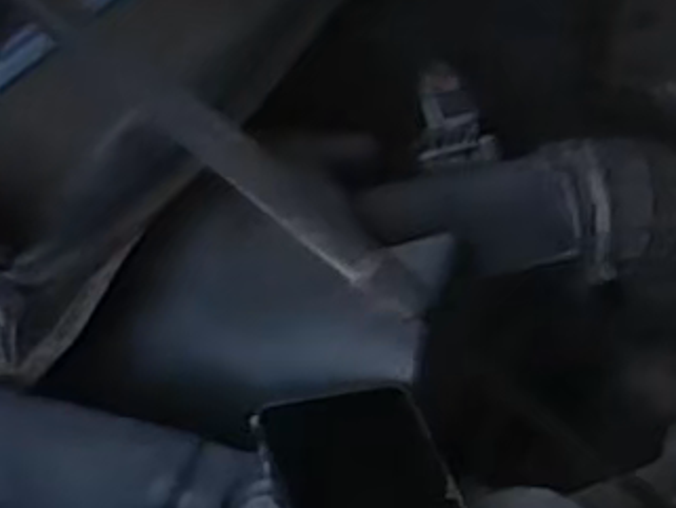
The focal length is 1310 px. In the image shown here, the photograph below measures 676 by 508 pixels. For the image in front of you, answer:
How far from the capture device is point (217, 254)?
0.701 m

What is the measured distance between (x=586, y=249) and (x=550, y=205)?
3.2 cm

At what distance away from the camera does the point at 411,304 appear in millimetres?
522

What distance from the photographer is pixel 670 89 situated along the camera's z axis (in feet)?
3.297

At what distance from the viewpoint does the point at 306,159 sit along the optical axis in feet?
2.494

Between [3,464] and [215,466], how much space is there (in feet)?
0.308

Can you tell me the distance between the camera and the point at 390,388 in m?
0.603

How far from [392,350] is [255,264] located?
10.5 cm

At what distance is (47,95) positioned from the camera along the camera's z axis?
0.623m

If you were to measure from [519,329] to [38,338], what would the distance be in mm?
266

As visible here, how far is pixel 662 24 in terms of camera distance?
3.493ft

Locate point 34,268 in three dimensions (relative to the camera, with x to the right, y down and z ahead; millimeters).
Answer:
(-133, 7, 591)

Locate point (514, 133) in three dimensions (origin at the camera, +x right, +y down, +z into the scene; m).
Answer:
(0.112, -0.076, 0.827)

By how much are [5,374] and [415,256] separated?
202mm

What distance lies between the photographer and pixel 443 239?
65.4 cm

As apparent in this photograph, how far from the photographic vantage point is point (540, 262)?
0.728 meters

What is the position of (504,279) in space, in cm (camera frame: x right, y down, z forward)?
(9.4, 1.4, 73.2)
